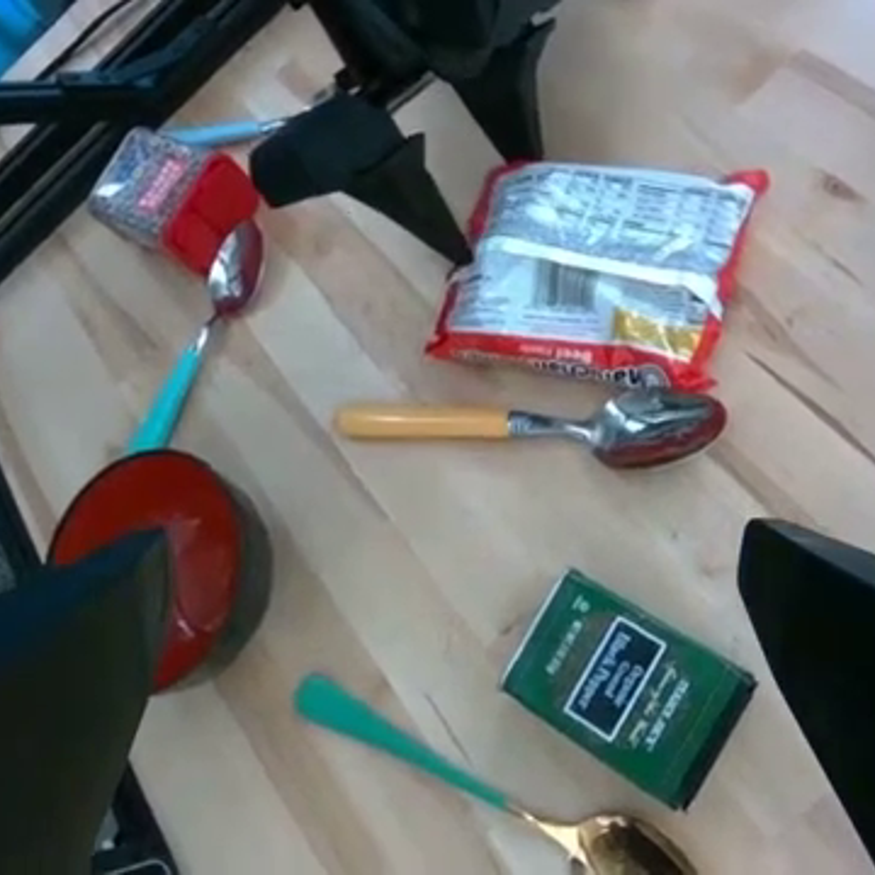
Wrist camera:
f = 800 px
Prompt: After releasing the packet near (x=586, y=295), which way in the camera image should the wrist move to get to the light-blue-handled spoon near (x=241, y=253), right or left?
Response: left

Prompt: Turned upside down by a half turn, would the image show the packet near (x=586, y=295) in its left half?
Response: yes

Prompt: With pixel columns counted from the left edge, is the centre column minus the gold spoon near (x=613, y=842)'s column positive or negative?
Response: negative

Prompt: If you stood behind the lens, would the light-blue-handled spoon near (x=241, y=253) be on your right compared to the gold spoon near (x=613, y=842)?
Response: no

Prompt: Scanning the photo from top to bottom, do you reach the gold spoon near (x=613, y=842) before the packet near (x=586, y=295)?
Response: no

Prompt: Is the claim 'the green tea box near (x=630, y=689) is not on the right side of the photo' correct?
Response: no

